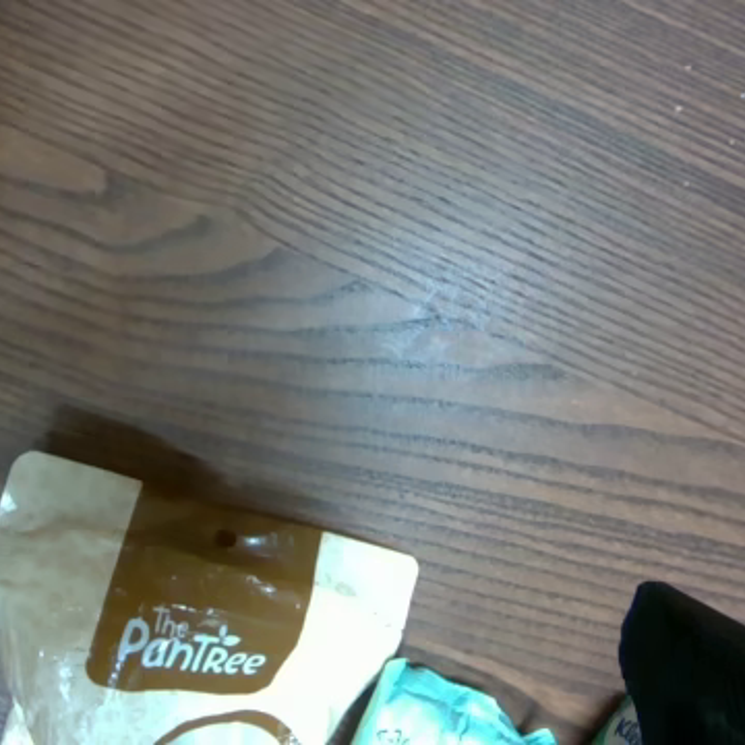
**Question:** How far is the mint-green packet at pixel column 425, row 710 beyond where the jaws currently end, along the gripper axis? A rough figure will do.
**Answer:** Estimated 0.10 metres.

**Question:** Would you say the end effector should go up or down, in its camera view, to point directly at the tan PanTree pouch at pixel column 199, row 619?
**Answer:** Down in the wrist-cam view.

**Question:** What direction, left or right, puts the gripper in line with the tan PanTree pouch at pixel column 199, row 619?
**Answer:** Pretty sure it's left.

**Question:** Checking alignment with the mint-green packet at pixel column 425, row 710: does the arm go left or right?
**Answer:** Hmm, right.

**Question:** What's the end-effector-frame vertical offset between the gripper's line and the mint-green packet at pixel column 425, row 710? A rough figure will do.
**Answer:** Target offset 0.15 metres down.

